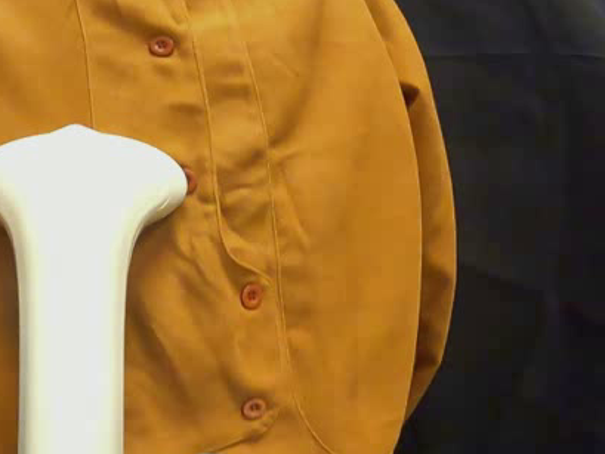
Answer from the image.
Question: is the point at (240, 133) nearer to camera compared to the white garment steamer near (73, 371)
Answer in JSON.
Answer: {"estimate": false}

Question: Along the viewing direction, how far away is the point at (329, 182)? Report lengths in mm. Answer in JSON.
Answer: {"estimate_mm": 327}

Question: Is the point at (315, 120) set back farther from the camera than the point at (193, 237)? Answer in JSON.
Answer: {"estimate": true}

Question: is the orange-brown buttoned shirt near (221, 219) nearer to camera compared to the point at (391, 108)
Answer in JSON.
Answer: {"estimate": true}

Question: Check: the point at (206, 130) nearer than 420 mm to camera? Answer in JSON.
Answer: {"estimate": true}

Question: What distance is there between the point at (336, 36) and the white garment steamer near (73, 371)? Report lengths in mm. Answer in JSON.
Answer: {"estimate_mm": 329}

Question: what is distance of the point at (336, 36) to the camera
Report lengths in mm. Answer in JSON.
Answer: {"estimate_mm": 346}

